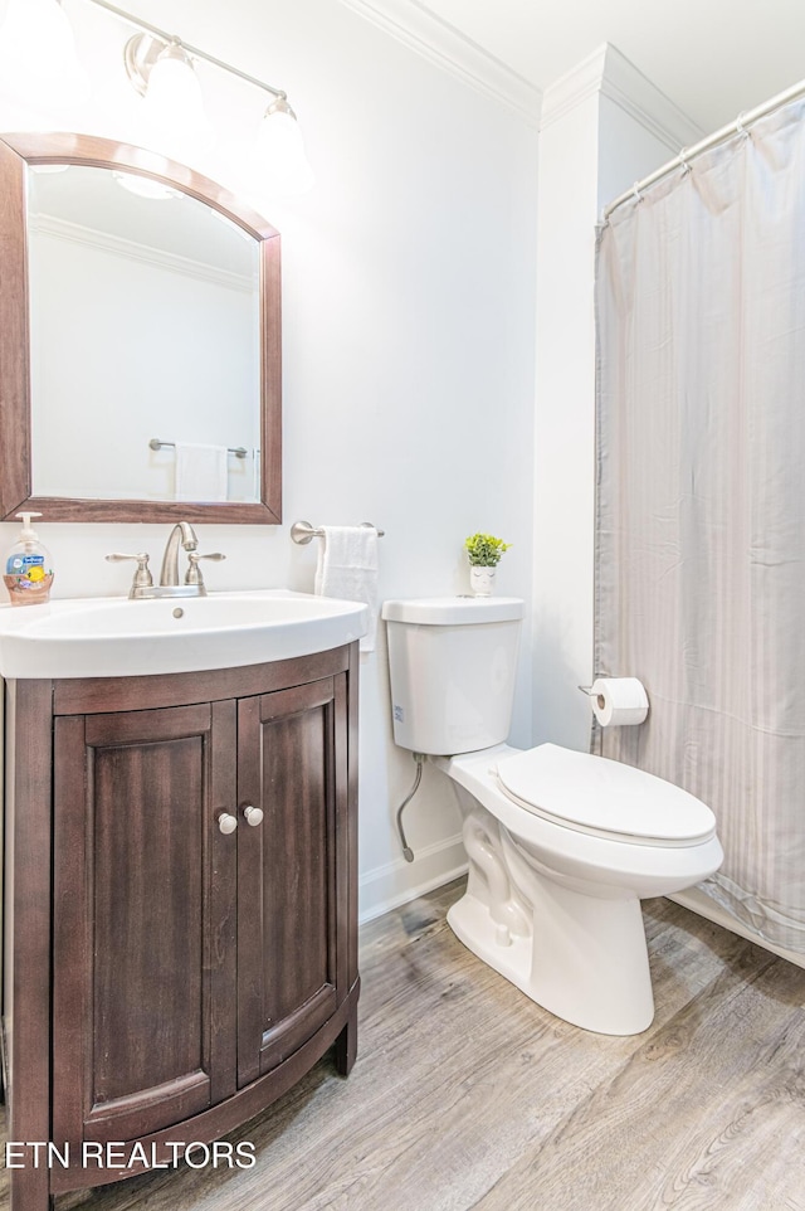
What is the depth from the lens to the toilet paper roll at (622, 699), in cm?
172.5
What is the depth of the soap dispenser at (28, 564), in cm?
114.7
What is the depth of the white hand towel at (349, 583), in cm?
154.5
